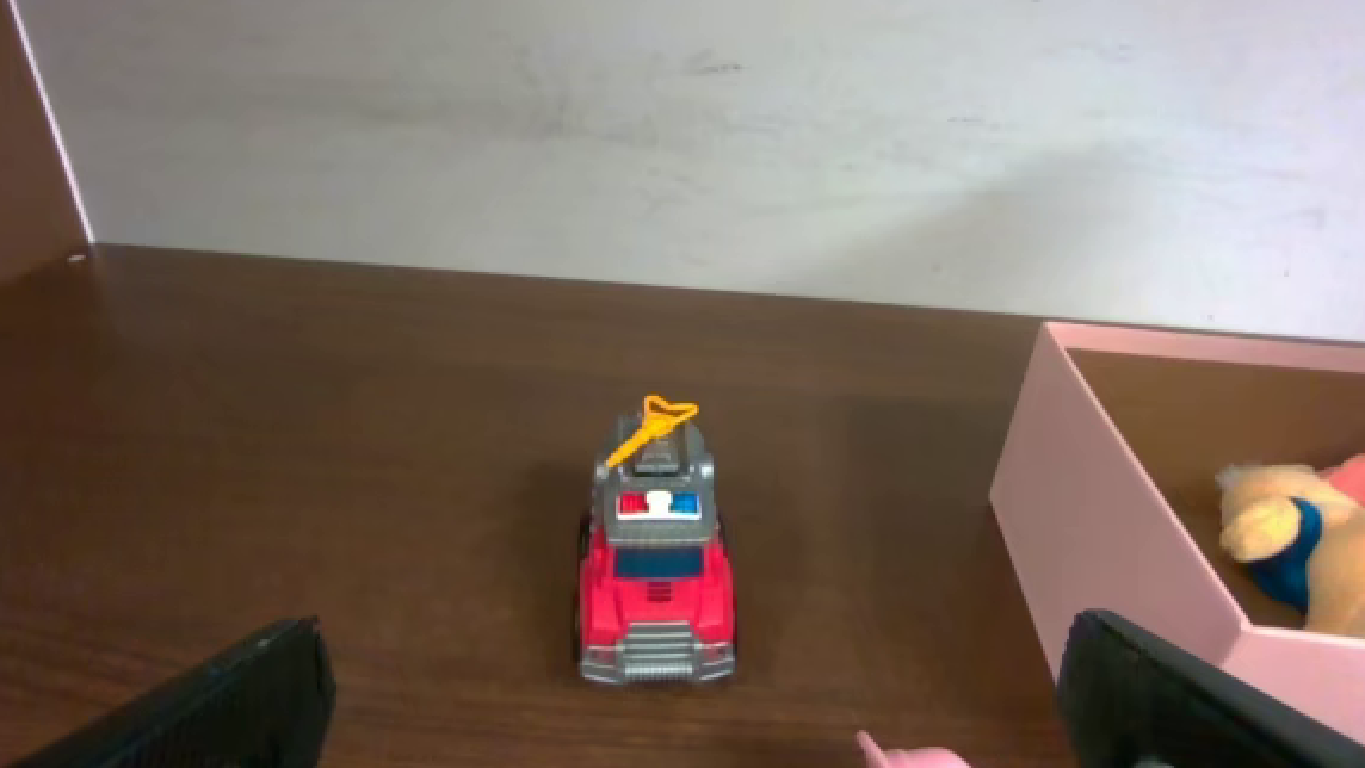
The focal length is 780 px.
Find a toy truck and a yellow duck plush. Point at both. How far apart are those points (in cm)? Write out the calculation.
Toy truck: pixel (655, 633), depth ~ 27.8 cm
Yellow duck plush: pixel (1359, 561), depth ~ 30.3 cm
Gap across the image ~ 27.7 cm
Depth gap = 30.3 - 27.8 = 2.5 cm
Distance = sqrt(gap across the image**2 + depth gap**2) = sqrt(27.7**2 + 2.5**2) = 27.8 cm
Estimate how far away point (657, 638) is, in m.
0.278
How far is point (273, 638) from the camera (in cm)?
8.5
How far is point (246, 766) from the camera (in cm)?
8.1
